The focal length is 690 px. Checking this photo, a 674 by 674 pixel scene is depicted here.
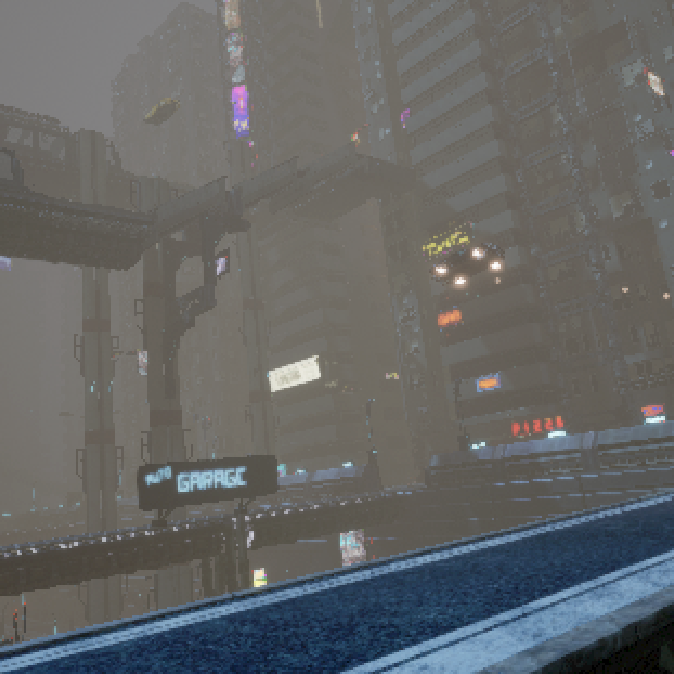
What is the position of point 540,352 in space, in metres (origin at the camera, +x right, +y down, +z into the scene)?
(15.27, 1.03, 51.36)

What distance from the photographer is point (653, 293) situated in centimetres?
5126

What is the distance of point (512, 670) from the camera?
153 inches

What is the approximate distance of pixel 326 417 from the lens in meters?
73.1

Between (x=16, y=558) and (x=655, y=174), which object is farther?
(x=655, y=174)

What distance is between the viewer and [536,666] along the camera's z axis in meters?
3.90

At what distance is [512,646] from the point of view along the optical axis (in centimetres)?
452

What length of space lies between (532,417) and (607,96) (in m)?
24.8

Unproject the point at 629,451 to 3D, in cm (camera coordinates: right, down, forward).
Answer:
(1509, 582, 3559)

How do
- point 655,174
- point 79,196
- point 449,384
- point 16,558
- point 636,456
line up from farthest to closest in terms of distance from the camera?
point 79,196 → point 449,384 → point 655,174 → point 636,456 → point 16,558

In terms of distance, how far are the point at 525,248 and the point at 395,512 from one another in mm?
22146

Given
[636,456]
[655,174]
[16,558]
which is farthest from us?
[655,174]

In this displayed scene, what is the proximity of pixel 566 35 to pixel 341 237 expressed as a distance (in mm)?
32009

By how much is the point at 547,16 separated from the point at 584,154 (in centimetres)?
1138

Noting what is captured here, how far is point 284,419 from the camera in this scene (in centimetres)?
7622

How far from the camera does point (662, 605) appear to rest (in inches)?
193

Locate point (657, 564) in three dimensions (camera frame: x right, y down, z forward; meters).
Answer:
(3.06, 2.15, 6.65)

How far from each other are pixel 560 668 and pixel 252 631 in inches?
113

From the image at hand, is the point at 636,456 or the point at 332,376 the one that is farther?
the point at 332,376

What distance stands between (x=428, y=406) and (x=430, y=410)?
1.38 feet

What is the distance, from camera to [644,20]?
156 ft

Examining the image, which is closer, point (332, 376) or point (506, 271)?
point (506, 271)

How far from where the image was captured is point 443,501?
44.0 metres
